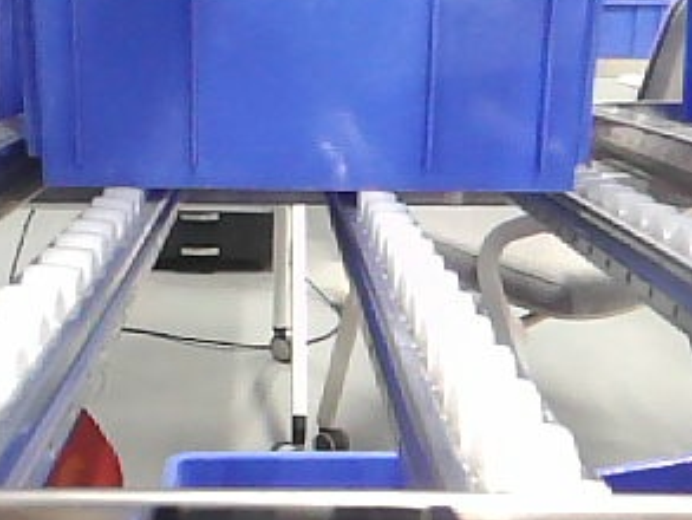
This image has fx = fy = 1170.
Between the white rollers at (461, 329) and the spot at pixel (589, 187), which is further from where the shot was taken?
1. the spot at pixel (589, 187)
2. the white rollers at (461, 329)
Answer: 1
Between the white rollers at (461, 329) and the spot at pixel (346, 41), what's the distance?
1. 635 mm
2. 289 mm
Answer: 2
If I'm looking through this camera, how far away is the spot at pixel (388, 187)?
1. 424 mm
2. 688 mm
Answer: 2
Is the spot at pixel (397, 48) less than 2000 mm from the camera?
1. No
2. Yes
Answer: 2
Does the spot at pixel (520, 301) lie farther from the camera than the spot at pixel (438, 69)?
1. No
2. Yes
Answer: 2
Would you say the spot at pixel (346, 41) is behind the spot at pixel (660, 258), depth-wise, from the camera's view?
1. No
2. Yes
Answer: 2
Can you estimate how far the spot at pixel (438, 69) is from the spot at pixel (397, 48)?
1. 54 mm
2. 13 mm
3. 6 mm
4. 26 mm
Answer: 4
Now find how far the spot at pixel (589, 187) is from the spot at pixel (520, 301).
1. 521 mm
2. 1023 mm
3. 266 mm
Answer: 2
